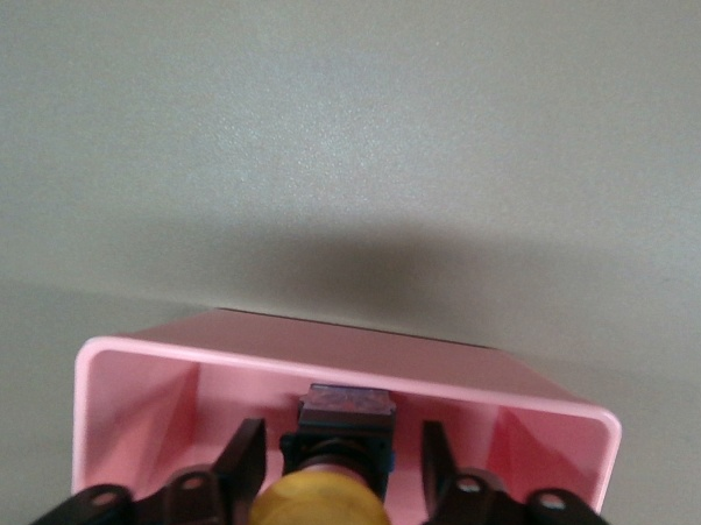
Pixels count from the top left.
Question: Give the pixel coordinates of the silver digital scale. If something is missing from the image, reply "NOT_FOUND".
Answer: NOT_FOUND

